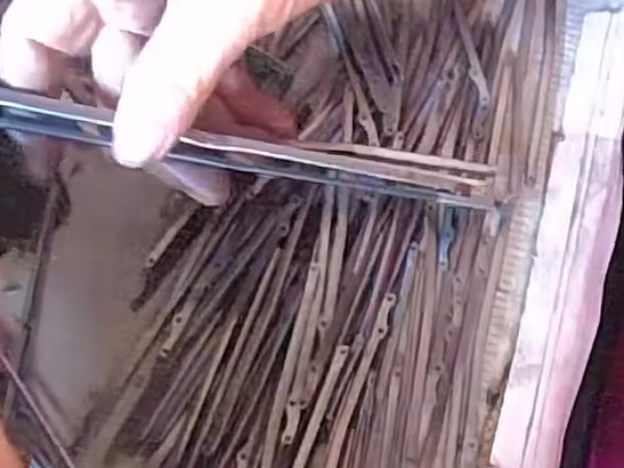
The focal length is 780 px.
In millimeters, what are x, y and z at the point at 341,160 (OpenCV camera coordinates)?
(10, -23, 246)

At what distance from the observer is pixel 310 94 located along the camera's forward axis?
0.284 m

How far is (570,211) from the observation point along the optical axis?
0.856 ft

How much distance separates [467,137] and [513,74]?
3.2 centimetres

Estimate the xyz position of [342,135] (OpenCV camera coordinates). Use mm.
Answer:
(11, -35, 276)

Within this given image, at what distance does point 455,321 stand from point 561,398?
0.042 meters

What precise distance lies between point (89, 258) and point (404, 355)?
0.116 m

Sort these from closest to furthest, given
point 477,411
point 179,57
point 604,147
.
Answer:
point 179,57 → point 477,411 → point 604,147

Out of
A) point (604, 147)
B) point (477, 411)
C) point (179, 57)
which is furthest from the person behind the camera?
point (604, 147)

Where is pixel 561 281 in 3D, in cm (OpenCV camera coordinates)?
(8.3, 1.6, 25.3)

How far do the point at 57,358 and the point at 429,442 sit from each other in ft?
0.414

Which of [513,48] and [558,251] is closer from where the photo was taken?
[558,251]

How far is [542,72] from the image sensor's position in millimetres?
284

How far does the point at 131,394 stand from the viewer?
25.9cm

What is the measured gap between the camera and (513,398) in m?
0.241

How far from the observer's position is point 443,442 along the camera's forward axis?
24.1cm

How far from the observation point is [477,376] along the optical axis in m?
0.248

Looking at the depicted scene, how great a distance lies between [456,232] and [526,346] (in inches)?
1.76

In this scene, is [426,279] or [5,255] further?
[5,255]

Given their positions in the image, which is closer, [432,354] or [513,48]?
[432,354]

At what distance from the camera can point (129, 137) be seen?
0.754ft

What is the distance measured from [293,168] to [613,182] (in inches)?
4.46

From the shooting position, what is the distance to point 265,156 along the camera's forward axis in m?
0.242
